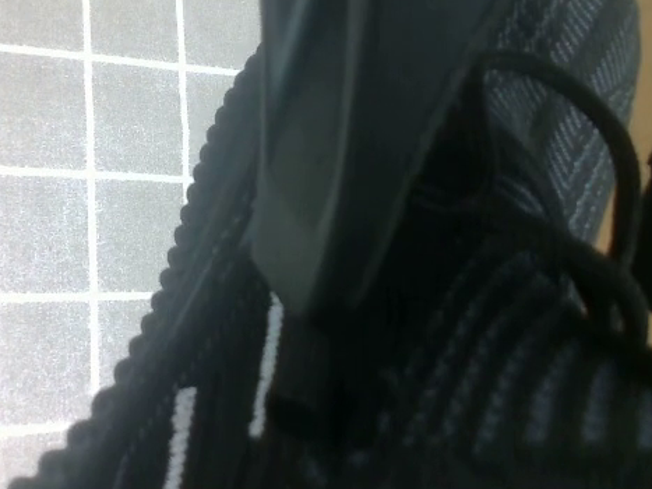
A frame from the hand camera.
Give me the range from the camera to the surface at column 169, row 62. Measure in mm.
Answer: around 349 mm
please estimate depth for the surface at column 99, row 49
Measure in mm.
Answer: around 336 mm
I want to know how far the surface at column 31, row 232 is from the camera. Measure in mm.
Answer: around 313 mm
